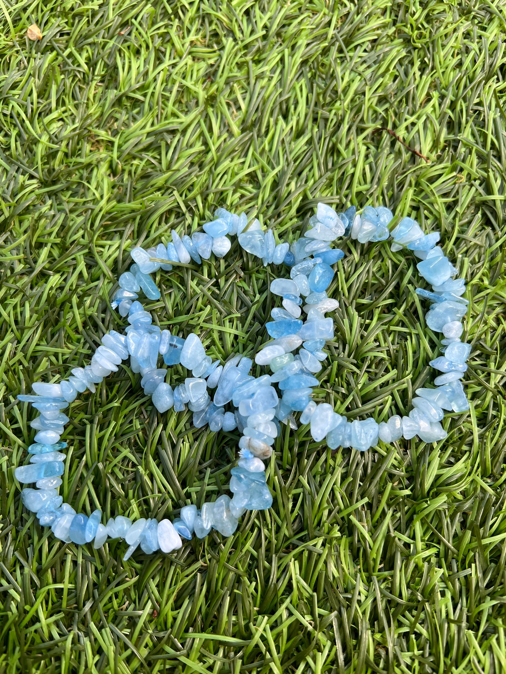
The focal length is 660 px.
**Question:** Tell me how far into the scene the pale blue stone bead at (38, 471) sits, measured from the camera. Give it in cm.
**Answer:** From the look of it, the pale blue stone bead at (38, 471) is 20.0 centimeters from the camera.

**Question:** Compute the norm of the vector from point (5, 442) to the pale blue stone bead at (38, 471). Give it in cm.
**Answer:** From point (5, 442) to the pale blue stone bead at (38, 471) it is 1.7 centimeters.

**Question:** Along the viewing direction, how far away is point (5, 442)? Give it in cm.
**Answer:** From where the picture was taken, point (5, 442) is about 20.8 centimeters away.

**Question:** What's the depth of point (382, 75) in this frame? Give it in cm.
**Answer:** Seen from the camera, point (382, 75) lies at a depth of 22.7 centimeters.

